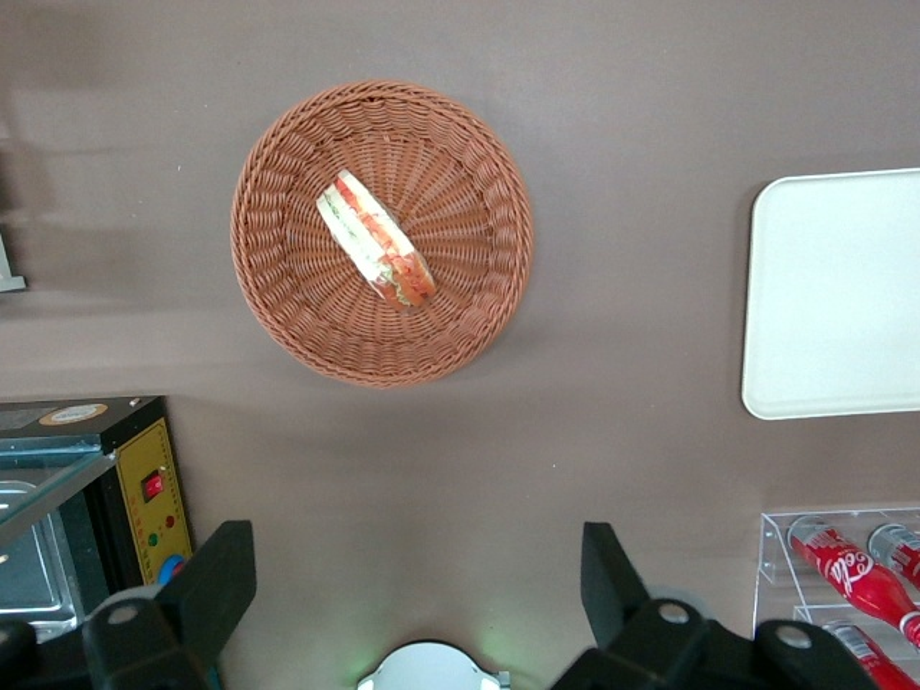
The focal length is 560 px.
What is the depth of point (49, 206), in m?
0.588
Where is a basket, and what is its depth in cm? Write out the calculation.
Position in the image: (426, 157)
Edge pixels: (382, 81), (382, 387)
Span in pixels = 387 − 81 = 306 px
True span ≈ 28.9 cm
Distance = focal length × true span ÷ span in pixels = 560 × 28.9 ÷ 306 = 52.9 cm
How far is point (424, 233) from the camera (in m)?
0.580
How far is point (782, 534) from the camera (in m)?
0.671
